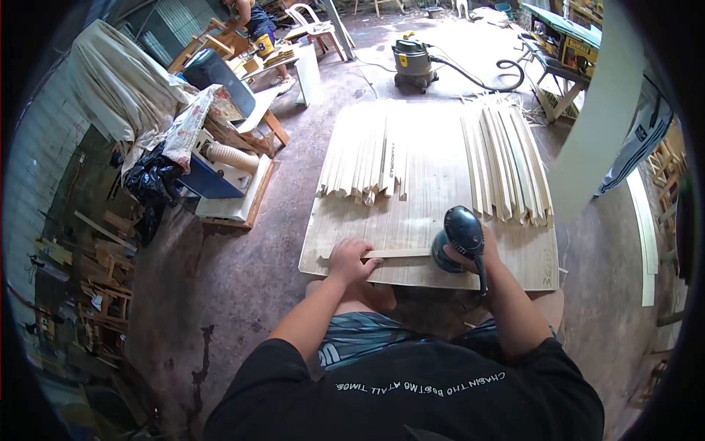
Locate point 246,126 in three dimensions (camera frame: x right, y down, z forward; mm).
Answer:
(-681, -685, 1318)

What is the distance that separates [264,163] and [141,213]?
7.642 feet

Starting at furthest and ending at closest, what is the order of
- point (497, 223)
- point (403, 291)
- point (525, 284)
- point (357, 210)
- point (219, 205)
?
point (219, 205), point (403, 291), point (357, 210), point (497, 223), point (525, 284)

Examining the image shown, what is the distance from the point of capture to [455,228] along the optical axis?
38.8cm

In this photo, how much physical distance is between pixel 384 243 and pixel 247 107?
4.657ft

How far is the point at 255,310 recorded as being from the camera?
124.5 centimetres

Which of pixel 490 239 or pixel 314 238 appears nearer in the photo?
pixel 490 239

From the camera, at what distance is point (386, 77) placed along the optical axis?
1.686 meters

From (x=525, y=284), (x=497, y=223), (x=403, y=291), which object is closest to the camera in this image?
(x=525, y=284)

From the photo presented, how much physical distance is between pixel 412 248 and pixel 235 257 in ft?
4.307

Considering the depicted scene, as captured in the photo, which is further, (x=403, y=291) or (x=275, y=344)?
(x=403, y=291)

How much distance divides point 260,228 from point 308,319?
3.916ft

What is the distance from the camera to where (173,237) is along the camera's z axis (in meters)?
1.837

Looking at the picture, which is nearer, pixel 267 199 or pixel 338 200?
pixel 338 200

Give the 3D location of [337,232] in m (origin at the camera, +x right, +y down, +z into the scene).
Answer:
(-0.026, 0.014, 0.643)

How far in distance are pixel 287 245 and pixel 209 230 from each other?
899 mm

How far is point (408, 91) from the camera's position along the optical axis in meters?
1.532

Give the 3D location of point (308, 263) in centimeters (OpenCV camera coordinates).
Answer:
(-10.8, 10.0, 63.4)

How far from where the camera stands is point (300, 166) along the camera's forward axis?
1584 mm

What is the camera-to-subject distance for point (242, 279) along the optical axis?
1.358 metres

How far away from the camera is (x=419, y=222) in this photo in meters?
0.585

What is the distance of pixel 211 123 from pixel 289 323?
140.7 cm

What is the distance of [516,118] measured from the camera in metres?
0.530
